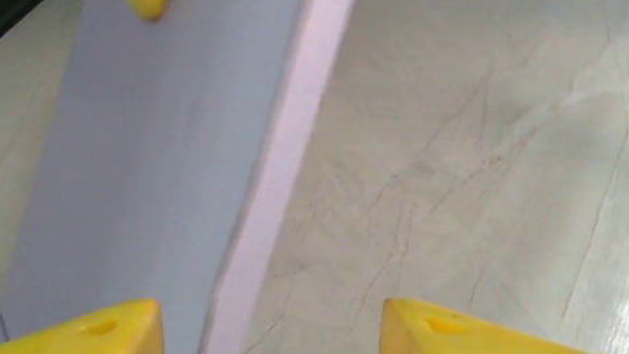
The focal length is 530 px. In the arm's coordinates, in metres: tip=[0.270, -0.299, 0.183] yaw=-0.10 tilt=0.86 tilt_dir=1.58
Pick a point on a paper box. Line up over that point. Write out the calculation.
Paper box: at (180, 141)
Spot straight below the gripper: (315, 342)
Error right in the picture ≈ -0.029 m
Error up in the picture ≈ 0.050 m
Picture right, in the arm's axes = (cos(yaw), sin(yaw)) = (cos(-0.10), sin(-0.10)) = (0.995, -0.100)
Picture up, in the arm's axes = (-sin(yaw), cos(yaw)) = (0.100, 0.995)
Move = error right × picture right + error up × picture up = -0.029 × (0.995, -0.100) + 0.050 × (0.100, 0.995) = (-0.024, 0.053) m
Goal = tip + move = (0.270, -0.299) + (-0.024, 0.053) = (0.246, -0.246) m
Length of the move = √((-0.024)² + 0.053²) = 0.058 m
Lined up already (within 0.02 m)? 0.058 ≥ 0.02, so no
